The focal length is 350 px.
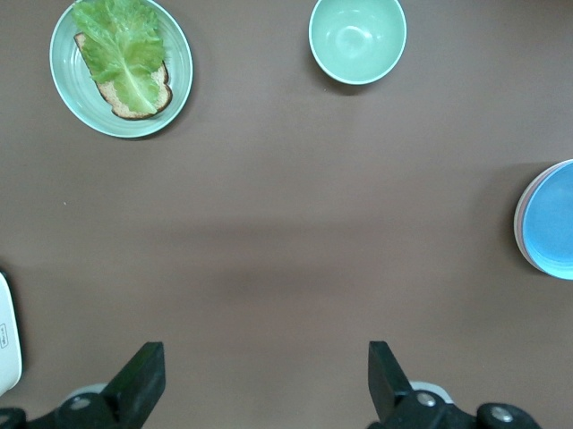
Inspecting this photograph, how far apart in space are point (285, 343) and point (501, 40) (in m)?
0.601

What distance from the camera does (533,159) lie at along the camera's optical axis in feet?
1.851

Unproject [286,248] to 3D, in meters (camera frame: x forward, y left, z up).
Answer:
(0.576, 0.004, -0.051)

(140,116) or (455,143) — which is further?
(455,143)

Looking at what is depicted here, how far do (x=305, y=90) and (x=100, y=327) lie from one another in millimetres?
522

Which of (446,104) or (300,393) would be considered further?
(300,393)

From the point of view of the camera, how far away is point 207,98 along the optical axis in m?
0.529

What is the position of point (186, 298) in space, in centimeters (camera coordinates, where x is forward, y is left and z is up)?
(58.6, 17.4, -13.6)

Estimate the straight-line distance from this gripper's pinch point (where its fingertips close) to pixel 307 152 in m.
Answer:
0.421

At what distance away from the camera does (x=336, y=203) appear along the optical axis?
565mm

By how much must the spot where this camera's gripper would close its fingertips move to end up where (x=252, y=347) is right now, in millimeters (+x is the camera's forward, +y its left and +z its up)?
(442, 55, -164)

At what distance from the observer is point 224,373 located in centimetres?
61.4

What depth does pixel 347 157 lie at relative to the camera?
0.553 meters

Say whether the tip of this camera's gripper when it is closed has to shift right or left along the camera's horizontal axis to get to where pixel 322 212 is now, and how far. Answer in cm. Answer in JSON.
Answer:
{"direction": "right", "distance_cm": 6.5}

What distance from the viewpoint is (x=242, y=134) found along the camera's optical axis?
54.1 centimetres

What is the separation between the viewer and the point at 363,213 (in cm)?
57.0

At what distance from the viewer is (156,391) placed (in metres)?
0.142

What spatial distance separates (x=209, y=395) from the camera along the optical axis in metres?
0.621

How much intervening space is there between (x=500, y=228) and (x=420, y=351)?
25.7 centimetres

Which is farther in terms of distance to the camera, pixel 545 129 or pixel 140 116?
pixel 545 129

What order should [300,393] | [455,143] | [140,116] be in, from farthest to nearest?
[300,393]
[455,143]
[140,116]

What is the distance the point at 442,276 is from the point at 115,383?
1.903 feet

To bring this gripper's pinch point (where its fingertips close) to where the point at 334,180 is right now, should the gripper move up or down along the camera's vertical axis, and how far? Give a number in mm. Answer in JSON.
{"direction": "up", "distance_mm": 122}

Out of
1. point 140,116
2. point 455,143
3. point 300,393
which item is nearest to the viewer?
point 140,116

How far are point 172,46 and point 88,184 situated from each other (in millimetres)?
250

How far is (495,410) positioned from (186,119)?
0.530m

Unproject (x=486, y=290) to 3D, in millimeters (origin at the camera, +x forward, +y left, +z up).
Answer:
(604, -346, -127)
